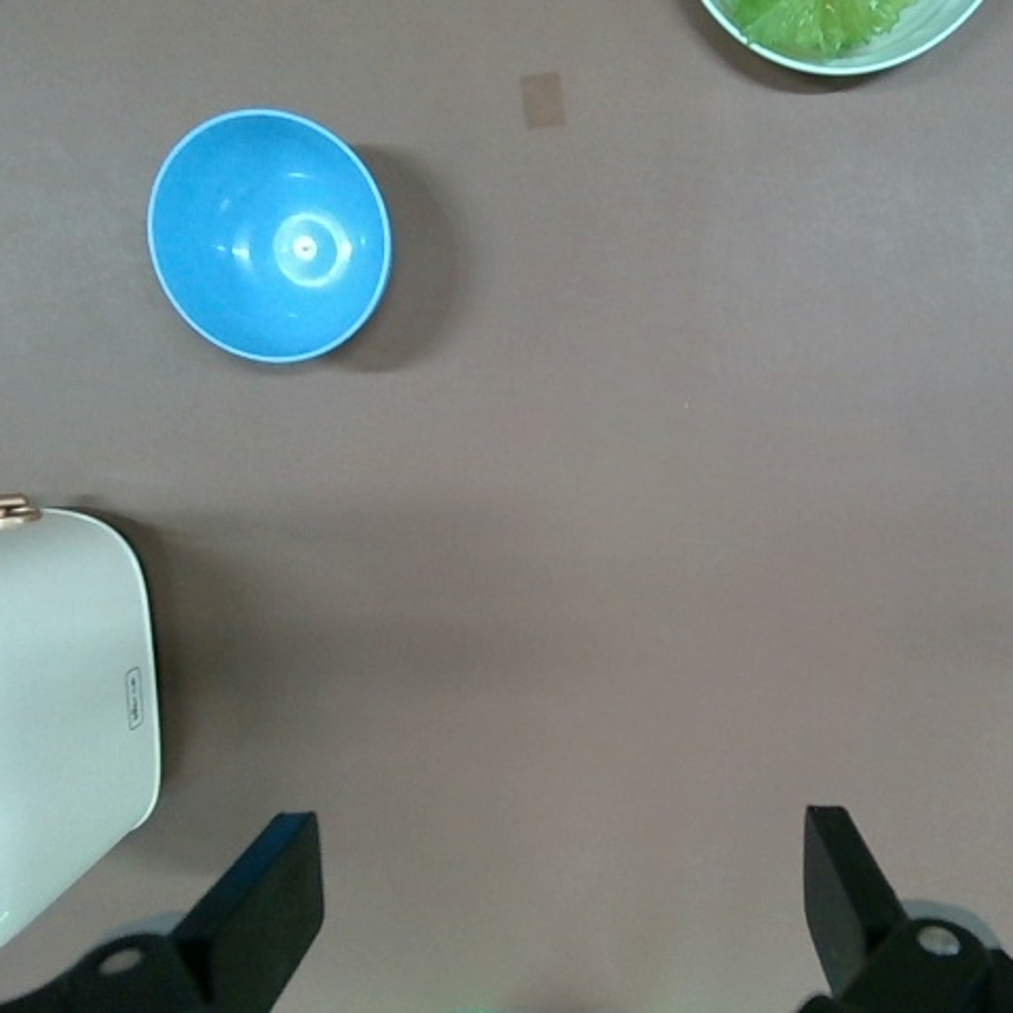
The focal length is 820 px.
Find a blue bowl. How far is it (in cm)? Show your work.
Location: (266, 216)
Edge pixels: (185, 318), (351, 153)
Size in the image = √((351 - 185)² + (318 - 153)²) = 234 px
Real size ≈ 13.1 cm
Depth = focal length × real size / size in the image = 820 × 13.1 / 234 = 45.9 cm
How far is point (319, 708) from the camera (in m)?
0.56
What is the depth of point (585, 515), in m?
0.53
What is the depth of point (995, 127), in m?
0.48
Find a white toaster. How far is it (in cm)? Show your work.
Location: (47, 676)
Edge pixels: (48, 509), (48, 906)
Size in the image = 906 - 509 = 397 px
Real size ≈ 23.5 cm
Depth = focal length × real size / size in the image = 820 × 23.5 / 397 = 48.5 cm
